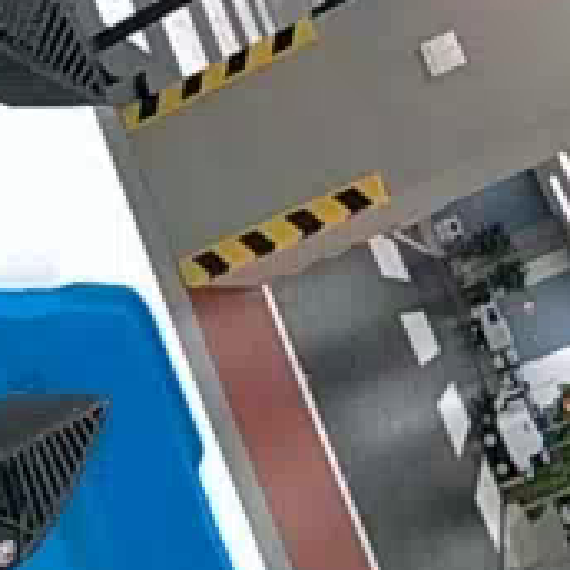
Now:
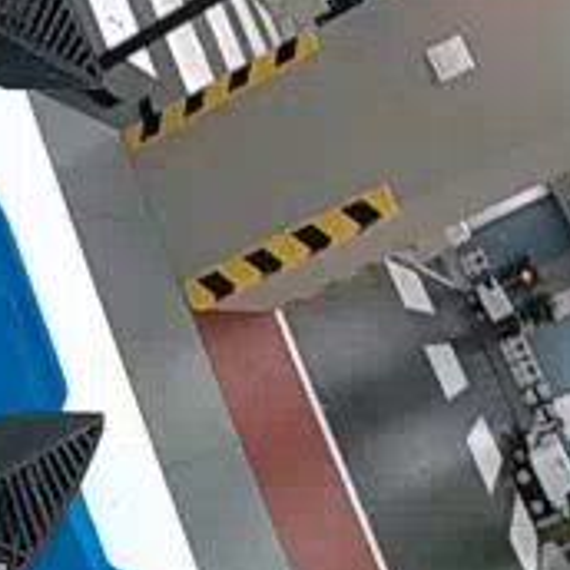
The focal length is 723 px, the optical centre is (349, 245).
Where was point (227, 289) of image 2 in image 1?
[220, 268]
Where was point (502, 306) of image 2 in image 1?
[474, 273]
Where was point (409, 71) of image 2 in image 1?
[402, 65]
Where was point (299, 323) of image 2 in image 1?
[284, 296]
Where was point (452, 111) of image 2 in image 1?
[443, 105]
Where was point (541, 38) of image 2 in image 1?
[531, 38]
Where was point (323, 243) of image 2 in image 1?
[315, 227]
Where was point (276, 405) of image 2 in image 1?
[263, 377]
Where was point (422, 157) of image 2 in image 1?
[413, 148]
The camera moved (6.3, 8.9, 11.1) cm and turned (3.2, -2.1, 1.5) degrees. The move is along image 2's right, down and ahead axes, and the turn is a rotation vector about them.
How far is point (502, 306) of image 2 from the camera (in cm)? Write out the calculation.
Match in image 1: (474, 273)
Lens distortion: small
With the camera's turn undone = (474, 273) rotated by (-3.2, 2.1, -1.5) degrees = (503, 310)
Parallax in y = 310 - 306 = 4 px, too small to triangulate
Depth by eye ≈ 1178.0 cm
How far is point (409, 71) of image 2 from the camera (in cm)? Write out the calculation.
Match in image 1: (402, 65)
Lens distortion: small
With the camera's turn undone = (402, 65) rotated by (-3.2, 2.1, -1.5) degrees = (424, 105)
Parallax in y = 105 - 71 = 34 px
Pixels from centre = 105 - 245 = -140 px
Depth = (focal length × move down - pixels from centre × move ahead) / parallax = (723 × 8.9 - (-140) × 11.1) / 34 = (6434.7 - (-1554)) / 34 = 7988.7 / 34 = 235.0 cm
